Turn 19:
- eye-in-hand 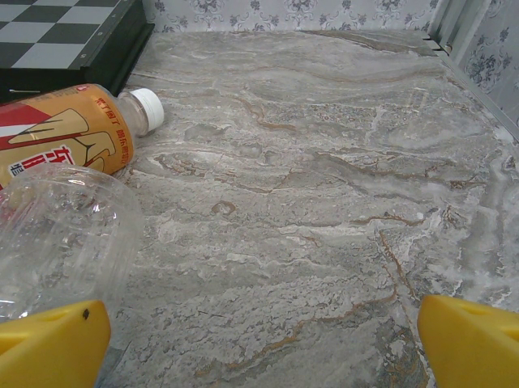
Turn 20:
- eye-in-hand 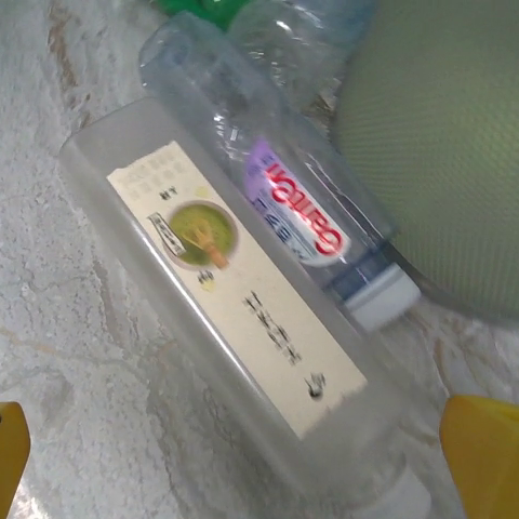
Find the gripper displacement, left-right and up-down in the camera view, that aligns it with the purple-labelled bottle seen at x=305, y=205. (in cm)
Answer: 3.1 right and 1.6 up
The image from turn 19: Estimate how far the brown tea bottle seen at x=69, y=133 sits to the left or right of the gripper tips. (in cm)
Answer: 10.5 left
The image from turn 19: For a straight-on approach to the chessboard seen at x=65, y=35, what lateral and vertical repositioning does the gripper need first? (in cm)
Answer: 16.6 left and 8.1 up
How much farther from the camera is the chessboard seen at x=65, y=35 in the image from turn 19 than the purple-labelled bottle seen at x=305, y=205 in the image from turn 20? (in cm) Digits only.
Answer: 8.5
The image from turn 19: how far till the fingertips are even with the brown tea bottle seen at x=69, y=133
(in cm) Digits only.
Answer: 10.0
